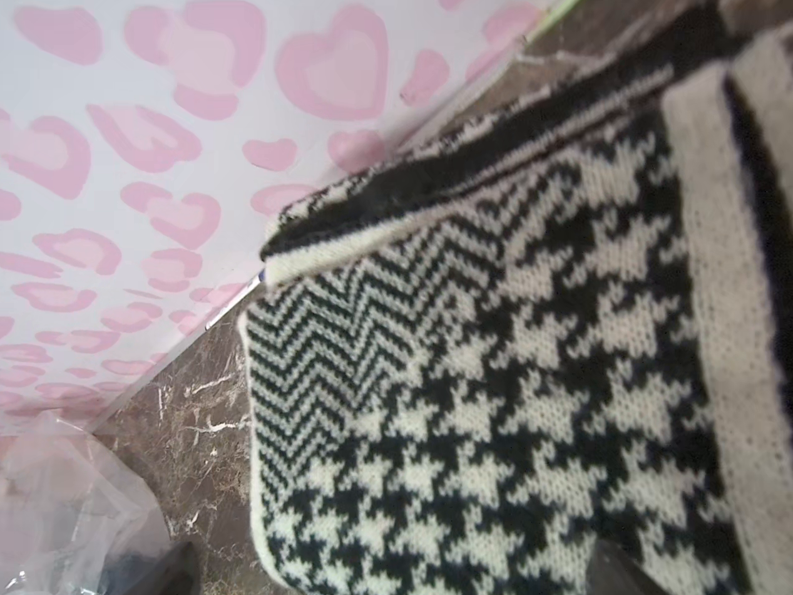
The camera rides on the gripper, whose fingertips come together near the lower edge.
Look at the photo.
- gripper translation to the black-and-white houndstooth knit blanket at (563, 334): 2.1 inches to the right; 1.0 inches up; 2.2 inches forward
